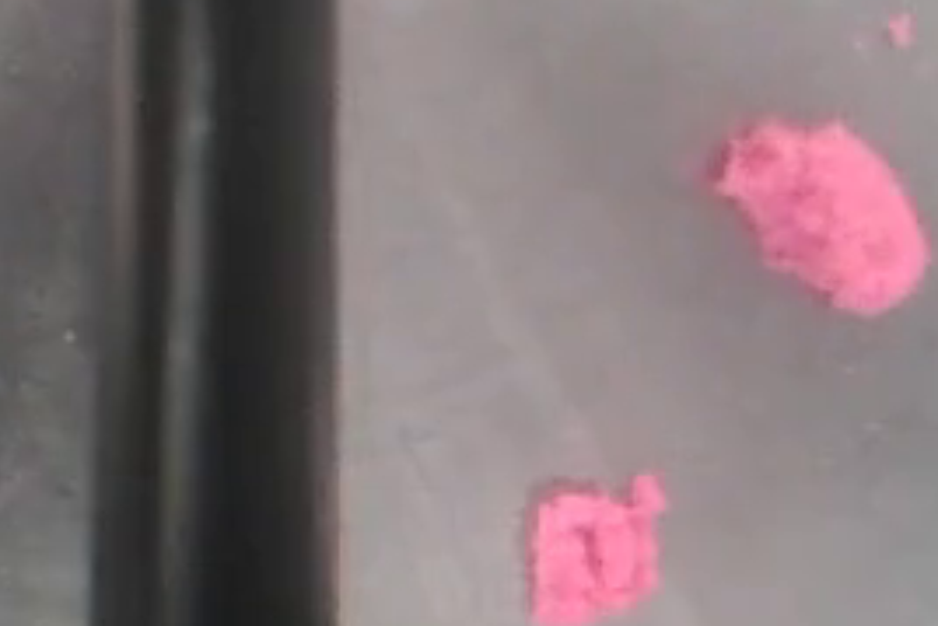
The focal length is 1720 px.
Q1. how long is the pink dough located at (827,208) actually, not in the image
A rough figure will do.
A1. 2 cm

